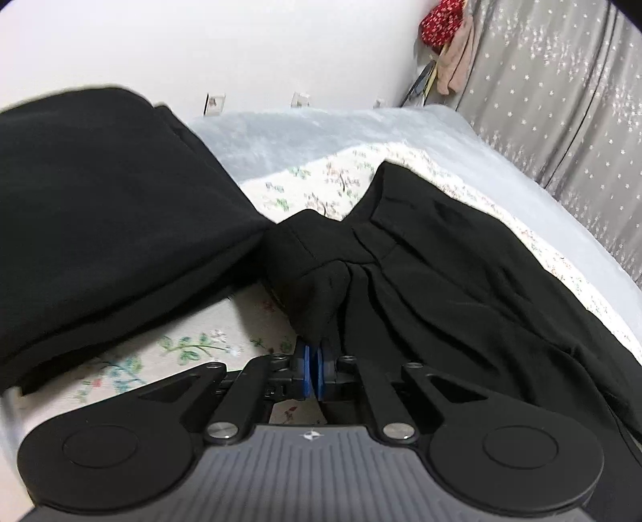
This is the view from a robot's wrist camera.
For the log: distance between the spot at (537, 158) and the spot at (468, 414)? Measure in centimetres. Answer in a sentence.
It comes to 237.9 cm.
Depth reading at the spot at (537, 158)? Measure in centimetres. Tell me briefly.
Approximately 158.8 cm.
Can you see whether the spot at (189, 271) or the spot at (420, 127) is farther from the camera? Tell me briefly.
the spot at (420, 127)
